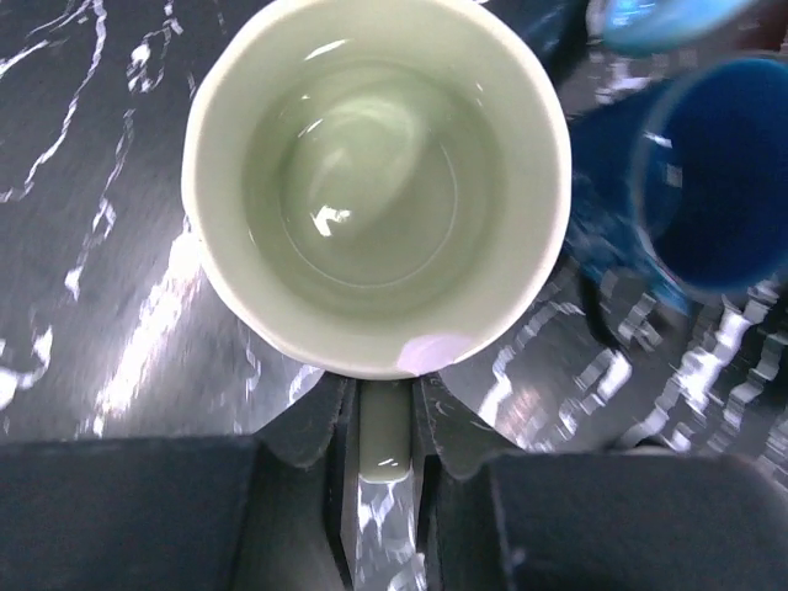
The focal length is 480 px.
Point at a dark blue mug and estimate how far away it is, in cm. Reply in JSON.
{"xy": [680, 175], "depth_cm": 24.4}
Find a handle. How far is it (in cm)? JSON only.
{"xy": [384, 400], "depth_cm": 12.5}
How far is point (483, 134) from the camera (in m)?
0.121
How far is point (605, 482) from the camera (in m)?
0.032
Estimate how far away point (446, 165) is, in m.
0.135
